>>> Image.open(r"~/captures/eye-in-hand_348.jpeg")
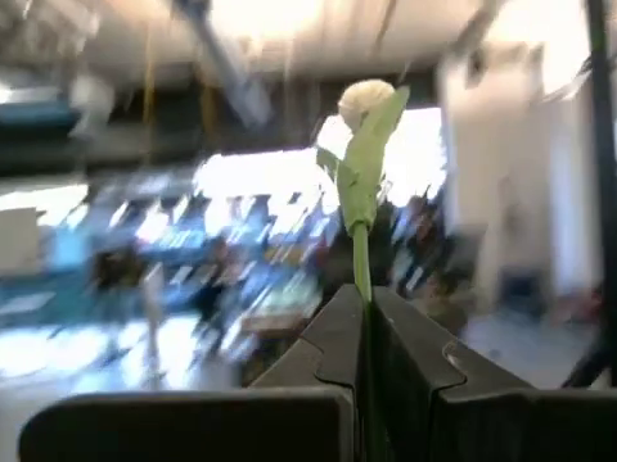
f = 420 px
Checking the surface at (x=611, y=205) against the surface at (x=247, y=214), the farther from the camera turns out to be the surface at (x=247, y=214).
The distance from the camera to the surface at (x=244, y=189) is 4.09 metres.
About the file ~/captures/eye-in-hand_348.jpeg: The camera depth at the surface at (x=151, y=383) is 3.44 metres.
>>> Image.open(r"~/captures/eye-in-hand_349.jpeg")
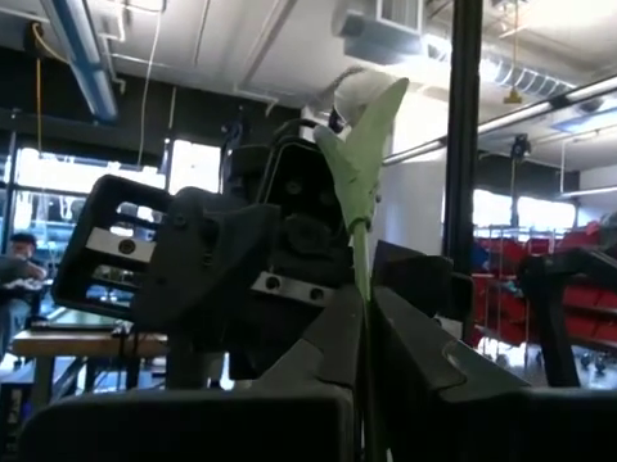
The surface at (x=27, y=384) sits 2.01 metres from the camera.
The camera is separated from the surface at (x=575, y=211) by 4.88 metres.
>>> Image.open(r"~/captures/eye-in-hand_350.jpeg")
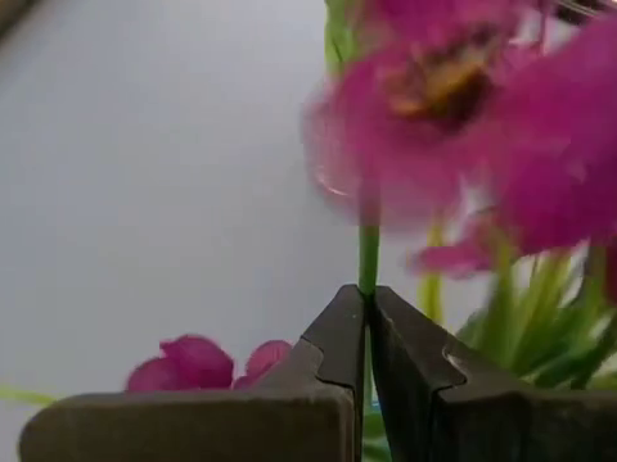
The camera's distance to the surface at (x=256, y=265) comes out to 0.34 metres.
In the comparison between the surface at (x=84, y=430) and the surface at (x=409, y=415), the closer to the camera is the surface at (x=84, y=430).
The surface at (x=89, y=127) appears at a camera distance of 0.36 metres.
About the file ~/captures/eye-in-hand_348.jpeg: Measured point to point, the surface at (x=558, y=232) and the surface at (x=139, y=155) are 4.09 metres apart.
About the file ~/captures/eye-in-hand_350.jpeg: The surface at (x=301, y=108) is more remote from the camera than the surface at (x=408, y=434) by 0.36 metres.
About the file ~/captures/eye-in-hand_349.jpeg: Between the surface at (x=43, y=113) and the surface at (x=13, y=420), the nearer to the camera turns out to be the surface at (x=13, y=420).
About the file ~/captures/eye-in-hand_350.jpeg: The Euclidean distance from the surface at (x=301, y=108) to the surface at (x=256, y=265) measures 0.18 metres.
